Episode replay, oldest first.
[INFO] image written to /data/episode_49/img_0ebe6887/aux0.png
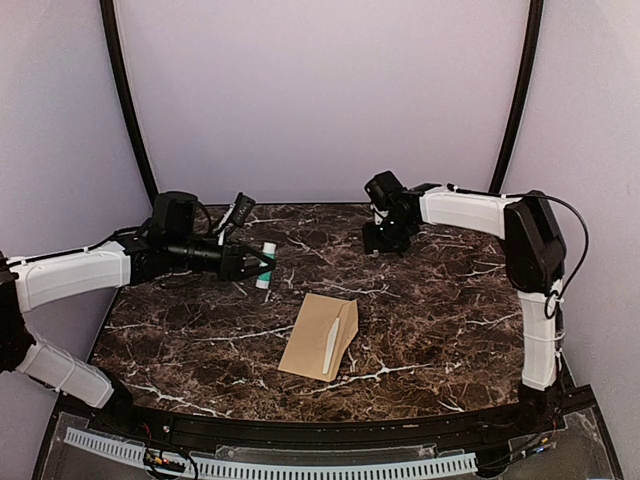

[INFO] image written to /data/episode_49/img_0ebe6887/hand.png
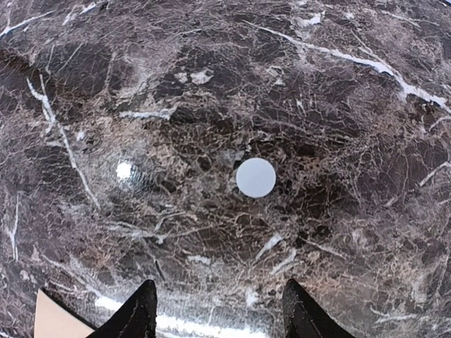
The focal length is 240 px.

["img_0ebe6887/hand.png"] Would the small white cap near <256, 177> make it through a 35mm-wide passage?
Yes.
